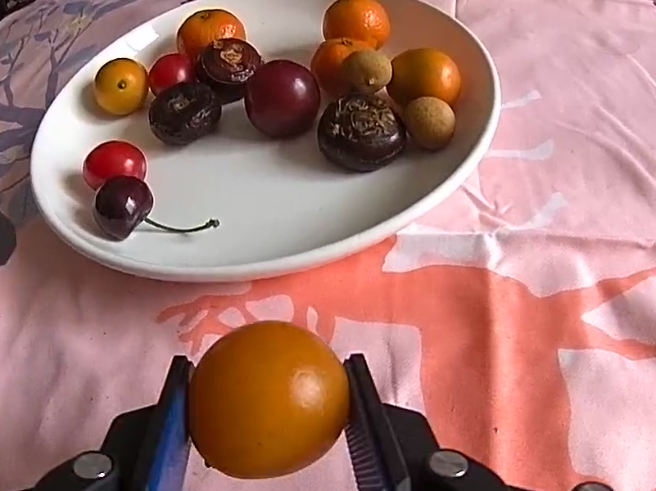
- the white plate at (290, 213) → the cherry at (108, 160) length: 94 mm.
- the orange at (268, 389) - width: 35 mm.
- the cloth at (640, 304) compared to the cherry at (108, 160), nearer: The cloth.
